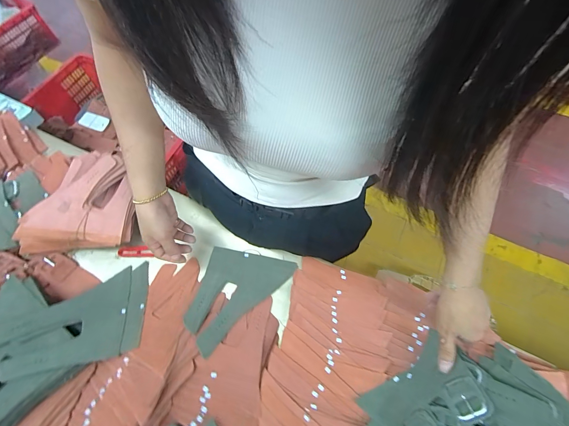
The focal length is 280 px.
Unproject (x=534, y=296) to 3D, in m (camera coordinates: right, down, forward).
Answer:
(1.104, 0.368, 1.270)

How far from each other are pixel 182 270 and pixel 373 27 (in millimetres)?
519

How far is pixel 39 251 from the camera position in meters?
0.540

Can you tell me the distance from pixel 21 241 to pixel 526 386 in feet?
2.767

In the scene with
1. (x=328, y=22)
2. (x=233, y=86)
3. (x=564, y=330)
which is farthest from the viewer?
(x=564, y=330)

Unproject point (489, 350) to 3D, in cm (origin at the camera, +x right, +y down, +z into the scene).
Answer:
(31.9, 21.4, 45.0)

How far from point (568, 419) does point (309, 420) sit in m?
0.319

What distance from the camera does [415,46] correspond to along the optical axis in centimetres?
16.1

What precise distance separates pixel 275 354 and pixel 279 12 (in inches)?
18.00

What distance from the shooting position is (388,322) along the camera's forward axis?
499 millimetres

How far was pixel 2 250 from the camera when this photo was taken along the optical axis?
52.2 centimetres

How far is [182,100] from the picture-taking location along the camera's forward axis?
16.4cm

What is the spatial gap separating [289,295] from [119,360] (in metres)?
0.294

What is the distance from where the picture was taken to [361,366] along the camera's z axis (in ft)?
1.491

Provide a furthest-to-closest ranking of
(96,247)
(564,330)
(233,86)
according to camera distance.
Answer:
(564,330)
(96,247)
(233,86)

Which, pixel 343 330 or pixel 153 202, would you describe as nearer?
pixel 153 202

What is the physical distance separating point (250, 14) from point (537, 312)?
165.1 cm

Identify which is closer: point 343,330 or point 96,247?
point 343,330

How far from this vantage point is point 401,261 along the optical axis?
1281 millimetres

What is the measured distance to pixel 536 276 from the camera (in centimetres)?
129.6

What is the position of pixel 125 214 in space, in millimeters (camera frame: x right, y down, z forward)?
(-302, 2, 530)

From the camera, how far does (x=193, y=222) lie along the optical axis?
1.974 ft

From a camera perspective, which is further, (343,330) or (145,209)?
(343,330)
